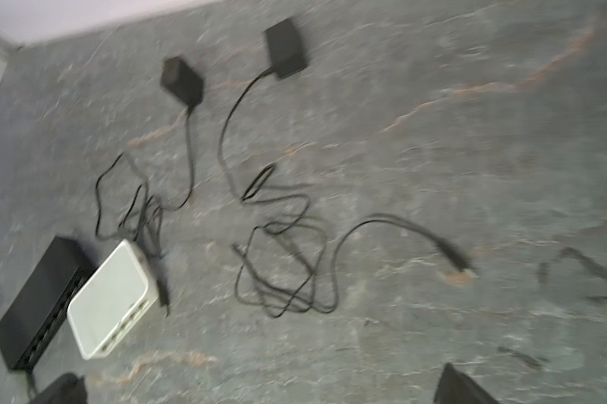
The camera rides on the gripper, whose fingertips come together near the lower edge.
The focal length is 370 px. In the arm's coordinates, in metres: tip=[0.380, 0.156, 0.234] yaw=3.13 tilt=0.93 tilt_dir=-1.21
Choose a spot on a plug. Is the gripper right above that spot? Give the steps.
Plug: at (286, 53)
Spot straight below the gripper: (384, 355)
Gap right in the image ~ -0.060 m
Gap up in the image ~ 0.268 m
Image right, in the arm's axes = (cos(yaw), sin(yaw)) = (cos(3.13), sin(3.13)) = (-1.000, 0.012)
Image up, in the arm's axes = (-sin(yaw), cos(yaw)) = (-0.012, -1.000)
Move = gap right * image right + gap up * image up = -0.060 * (-1.000, 0.012) + 0.268 * (-0.012, -1.000) = (0.057, -0.269) m
New position = tip + move = (0.380, 0.156) + (0.057, -0.269) = (0.437, -0.113) m
Length of the move = sqrt(0.057**2 + (-0.269)**2) = 0.275 m
Lined up (within 0.02 m)? 0.275 >= 0.02, so no
